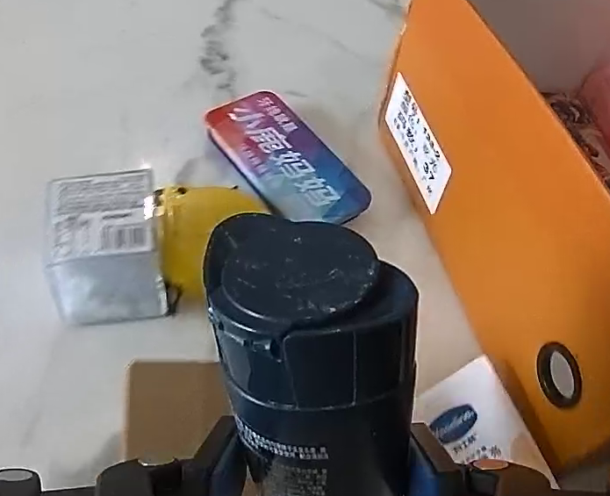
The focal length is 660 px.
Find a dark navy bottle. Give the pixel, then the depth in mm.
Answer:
[319, 388], 102 mm

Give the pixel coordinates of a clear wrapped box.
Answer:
(104, 243)

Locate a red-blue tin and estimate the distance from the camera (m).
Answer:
(288,155), 0.325 m

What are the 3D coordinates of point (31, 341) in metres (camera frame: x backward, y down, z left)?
(-0.264, 0.039, 0.119)

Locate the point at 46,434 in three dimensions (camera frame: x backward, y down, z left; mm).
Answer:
(-241, 74, 104)

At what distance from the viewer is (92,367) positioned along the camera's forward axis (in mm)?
261

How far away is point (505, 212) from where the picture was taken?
0.832 ft

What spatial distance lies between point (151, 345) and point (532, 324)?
157 mm

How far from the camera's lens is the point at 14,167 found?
0.321 meters

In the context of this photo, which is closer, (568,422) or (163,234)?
(568,422)

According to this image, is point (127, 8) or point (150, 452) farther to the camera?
point (127, 8)

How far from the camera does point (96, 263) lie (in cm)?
24.2

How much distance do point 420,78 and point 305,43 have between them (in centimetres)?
13.1

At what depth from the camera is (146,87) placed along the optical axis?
367 millimetres

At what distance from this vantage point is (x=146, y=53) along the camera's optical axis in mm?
386

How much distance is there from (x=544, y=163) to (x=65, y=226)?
18.2 cm

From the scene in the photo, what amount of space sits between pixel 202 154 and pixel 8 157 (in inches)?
4.18

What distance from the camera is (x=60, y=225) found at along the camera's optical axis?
24.6 centimetres

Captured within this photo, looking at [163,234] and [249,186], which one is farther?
[249,186]

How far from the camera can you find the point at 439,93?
0.286 meters
